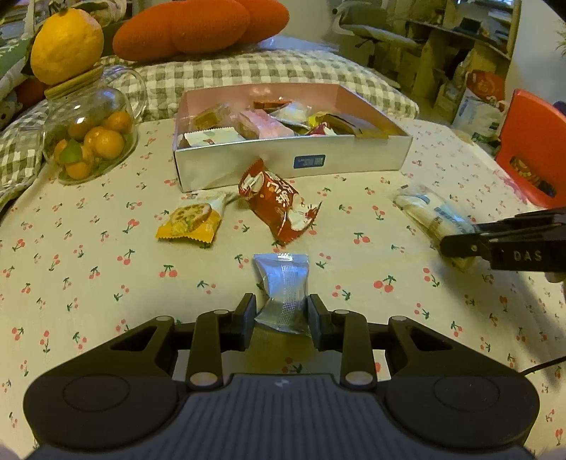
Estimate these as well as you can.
| the red packet located at (278,205) camera depth | 203 millimeters |
| the yellow packet located at (191,220) camera depth | 192 millimeters |
| the orange cushion located at (198,26) camera depth | 299 millimeters |
| the small silver snack packet located at (283,283) camera depth | 158 millimeters |
| the checked pillow located at (247,74) camera depth | 364 millimeters |
